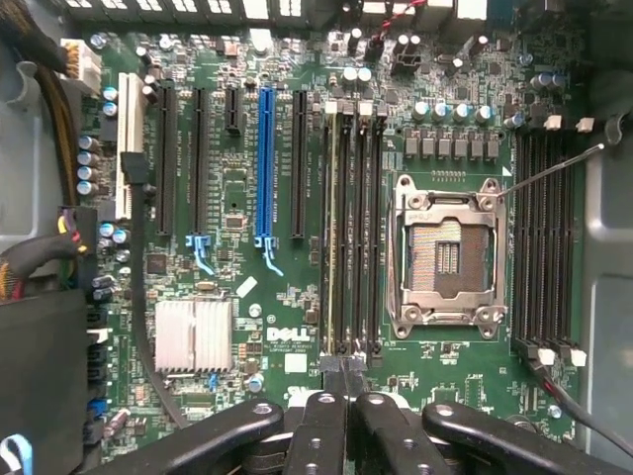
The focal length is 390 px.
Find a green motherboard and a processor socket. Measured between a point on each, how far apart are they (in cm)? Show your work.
Green motherboard: at (278, 336), depth ≈ 24.6 cm
Processor socket: at (447, 235), depth ≈ 24.7 cm
Offset in the image plane ≈ 12.5 cm
Depth offset = 24.7 - 24.6 = 0.1 cm
Distance = √(offset in the image plane² + depth offset²) = √(12.5² + 0.1²) = 12.5 cm
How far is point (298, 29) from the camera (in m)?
0.246
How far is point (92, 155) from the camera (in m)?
0.235
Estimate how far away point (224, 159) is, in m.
0.244
